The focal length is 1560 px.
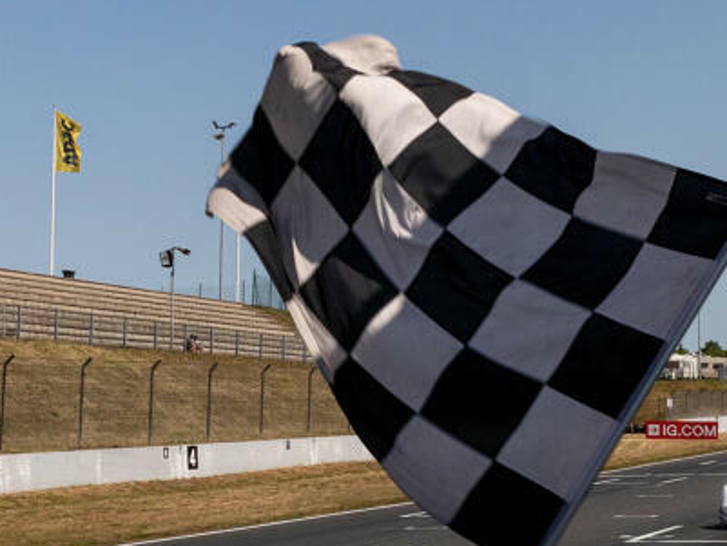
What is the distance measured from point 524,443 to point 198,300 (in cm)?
6829

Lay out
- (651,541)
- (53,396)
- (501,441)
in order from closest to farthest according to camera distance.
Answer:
(501,441)
(651,541)
(53,396)

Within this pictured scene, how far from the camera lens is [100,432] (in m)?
42.3

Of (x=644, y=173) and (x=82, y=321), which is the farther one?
(x=82, y=321)

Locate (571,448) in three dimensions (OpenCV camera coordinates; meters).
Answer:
(0.49, 0.41, 3.64)

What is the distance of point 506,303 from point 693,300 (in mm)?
461

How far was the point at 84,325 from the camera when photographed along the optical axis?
53.9 meters

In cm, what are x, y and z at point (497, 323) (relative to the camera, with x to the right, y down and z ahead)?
(33, 12, 380)

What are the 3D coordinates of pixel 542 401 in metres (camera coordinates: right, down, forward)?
(0.42, 0.30, 3.67)

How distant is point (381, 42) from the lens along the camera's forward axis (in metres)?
4.63

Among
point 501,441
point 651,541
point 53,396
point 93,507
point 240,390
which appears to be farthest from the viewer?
point 240,390

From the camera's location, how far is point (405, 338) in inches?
153

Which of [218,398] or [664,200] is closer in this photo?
[664,200]

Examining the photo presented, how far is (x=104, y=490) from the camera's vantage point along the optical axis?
32761 mm

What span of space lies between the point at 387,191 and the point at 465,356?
0.58m

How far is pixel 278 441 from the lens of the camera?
135 feet

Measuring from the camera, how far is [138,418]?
4517 centimetres

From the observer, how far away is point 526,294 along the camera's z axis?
150 inches

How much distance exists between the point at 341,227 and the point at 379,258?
0.61 feet

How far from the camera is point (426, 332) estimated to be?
3867 millimetres

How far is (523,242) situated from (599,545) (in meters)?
17.2

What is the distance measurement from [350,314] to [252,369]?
54.0 meters

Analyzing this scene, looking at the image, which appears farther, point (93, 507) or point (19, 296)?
point (19, 296)
